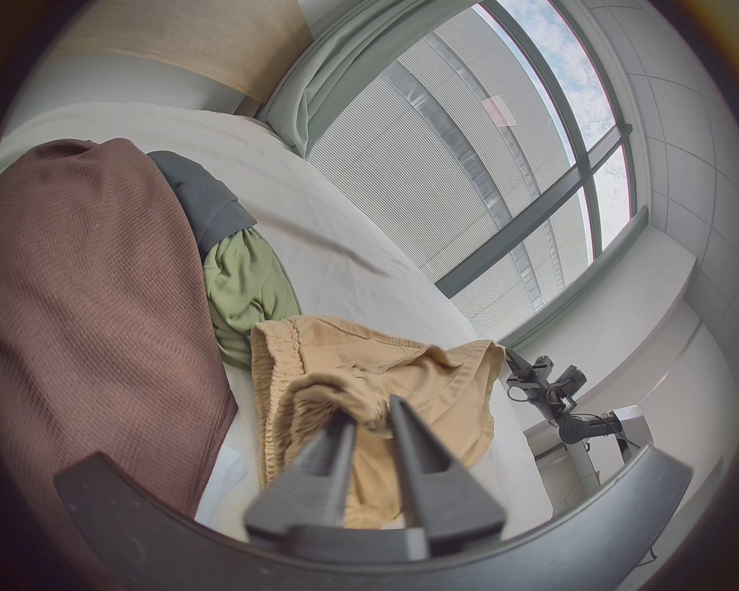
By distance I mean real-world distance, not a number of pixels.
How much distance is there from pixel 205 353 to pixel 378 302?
0.330 m

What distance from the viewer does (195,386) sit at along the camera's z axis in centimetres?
9.1

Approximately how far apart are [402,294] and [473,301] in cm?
121.5

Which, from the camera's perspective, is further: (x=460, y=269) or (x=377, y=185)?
(x=460, y=269)

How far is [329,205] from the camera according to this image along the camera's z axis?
59.8 cm

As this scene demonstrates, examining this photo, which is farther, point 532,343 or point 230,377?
point 532,343

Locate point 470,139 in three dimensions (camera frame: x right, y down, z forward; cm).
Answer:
(57.5, -89.1, 87.4)

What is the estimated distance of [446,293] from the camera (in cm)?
142.0

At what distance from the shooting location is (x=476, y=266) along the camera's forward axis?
132.7 cm

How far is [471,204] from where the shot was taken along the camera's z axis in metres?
1.131

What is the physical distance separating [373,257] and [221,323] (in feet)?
1.569

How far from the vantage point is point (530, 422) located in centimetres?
130.2

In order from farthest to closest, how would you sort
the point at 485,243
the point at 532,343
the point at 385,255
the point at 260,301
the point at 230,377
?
the point at 532,343
the point at 485,243
the point at 385,255
the point at 260,301
the point at 230,377

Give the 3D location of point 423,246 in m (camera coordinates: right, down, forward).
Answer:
(0.361, -0.332, 1.275)

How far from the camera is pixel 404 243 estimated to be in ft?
4.090

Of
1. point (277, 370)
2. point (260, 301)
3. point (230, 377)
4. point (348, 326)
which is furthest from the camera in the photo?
point (348, 326)

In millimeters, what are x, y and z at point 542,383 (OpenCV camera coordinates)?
(360, 182, 313)

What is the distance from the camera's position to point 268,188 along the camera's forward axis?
34.4cm

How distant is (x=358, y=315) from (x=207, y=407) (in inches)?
9.73

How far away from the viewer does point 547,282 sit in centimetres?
146.9

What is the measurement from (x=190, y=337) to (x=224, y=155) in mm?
389

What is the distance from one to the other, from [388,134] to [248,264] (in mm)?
1078

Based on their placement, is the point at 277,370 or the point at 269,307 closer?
the point at 277,370
